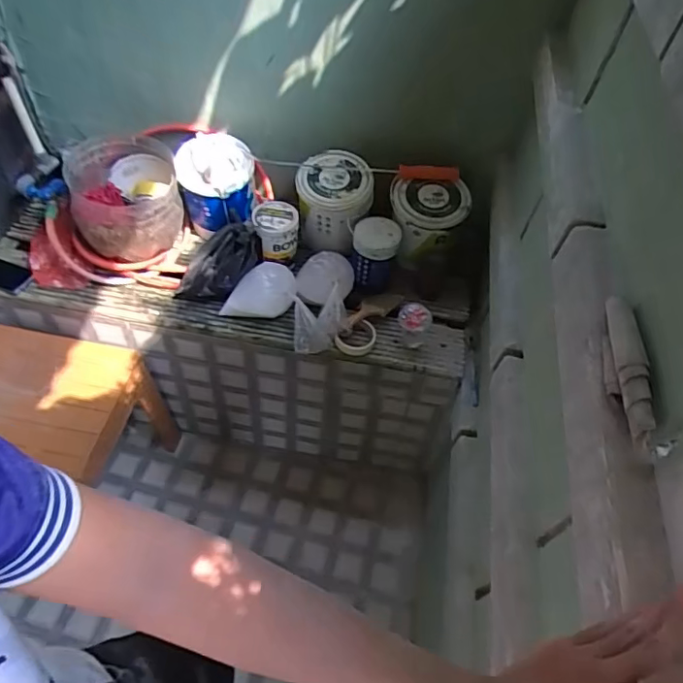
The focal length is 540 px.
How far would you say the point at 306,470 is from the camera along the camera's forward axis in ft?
5.444

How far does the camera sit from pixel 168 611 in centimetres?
37.8

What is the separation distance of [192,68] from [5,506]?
3.820 ft

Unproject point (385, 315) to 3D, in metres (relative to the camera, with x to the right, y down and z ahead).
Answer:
(0.105, -0.061, 1.291)

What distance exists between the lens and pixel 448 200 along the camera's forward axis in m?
1.258

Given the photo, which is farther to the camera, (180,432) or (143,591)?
(180,432)

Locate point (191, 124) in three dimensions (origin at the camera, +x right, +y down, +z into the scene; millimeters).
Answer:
(-357, -517, 1299)

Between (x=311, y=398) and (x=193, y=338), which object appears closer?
(x=193, y=338)

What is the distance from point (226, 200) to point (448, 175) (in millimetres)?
515

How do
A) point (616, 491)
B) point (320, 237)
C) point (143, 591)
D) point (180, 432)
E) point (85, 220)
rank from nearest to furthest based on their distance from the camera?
point (143, 591)
point (616, 491)
point (85, 220)
point (320, 237)
point (180, 432)

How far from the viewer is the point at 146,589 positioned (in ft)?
1.220

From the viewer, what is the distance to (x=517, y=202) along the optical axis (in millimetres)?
1060

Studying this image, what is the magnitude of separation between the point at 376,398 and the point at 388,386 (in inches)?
2.61

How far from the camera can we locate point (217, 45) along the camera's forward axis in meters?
1.162

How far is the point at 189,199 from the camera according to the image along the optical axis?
1.295m

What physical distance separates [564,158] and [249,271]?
2.252 feet

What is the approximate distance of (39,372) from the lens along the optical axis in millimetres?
1231

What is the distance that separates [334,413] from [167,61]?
36.67 inches

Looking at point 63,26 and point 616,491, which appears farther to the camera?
point 63,26

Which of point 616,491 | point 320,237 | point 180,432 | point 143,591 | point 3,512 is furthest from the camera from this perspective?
point 180,432

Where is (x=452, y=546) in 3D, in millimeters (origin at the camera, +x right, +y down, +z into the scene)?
(212, 392, 1040)

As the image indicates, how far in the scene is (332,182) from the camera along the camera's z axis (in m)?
1.274

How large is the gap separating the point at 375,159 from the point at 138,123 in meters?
0.609
